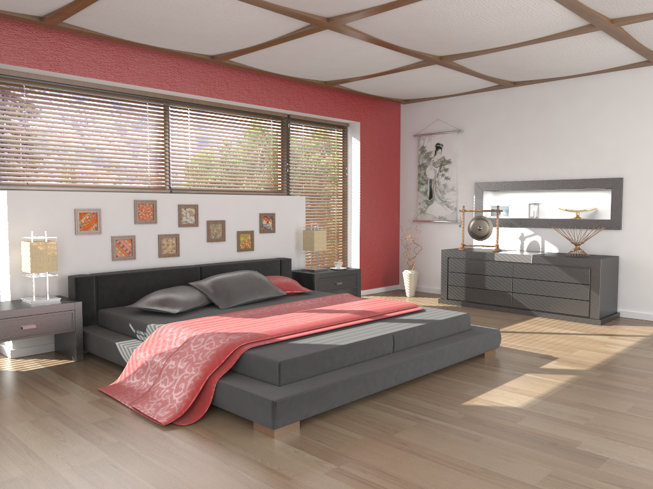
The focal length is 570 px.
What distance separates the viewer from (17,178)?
429 cm

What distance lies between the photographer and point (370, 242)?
701 centimetres

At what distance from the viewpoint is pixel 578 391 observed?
3.33 metres

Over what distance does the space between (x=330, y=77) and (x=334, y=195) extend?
1.58m

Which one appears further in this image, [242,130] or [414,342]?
[242,130]

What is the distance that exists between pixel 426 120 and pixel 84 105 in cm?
405

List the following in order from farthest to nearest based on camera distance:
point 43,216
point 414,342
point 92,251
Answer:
point 92,251 → point 43,216 → point 414,342

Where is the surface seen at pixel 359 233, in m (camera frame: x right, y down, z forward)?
(0.41, -0.13, 6.87)

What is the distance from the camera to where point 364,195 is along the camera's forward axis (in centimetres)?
689

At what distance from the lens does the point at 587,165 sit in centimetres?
574

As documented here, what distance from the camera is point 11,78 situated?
4.23 metres

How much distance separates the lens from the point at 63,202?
4.26 m

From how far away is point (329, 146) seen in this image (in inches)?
266

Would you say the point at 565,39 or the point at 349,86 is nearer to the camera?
the point at 565,39

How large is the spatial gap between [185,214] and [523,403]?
10.6 feet

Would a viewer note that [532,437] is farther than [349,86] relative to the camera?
No

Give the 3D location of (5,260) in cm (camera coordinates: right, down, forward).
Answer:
(-231, 12, 407)

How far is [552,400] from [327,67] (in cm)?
331

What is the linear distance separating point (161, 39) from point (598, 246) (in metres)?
4.52

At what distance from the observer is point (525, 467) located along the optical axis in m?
2.35

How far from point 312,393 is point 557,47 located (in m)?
3.45

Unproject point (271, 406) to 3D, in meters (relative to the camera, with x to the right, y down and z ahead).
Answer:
(-0.25, 0.75, 2.61)

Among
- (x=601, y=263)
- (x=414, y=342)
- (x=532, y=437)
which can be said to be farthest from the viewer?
(x=601, y=263)
